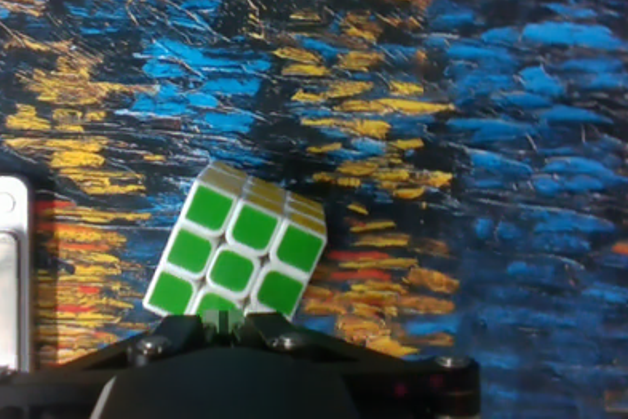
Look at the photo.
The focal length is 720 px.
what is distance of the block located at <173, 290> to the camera 27.8 centimeters
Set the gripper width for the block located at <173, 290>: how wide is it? 1.7 centimeters
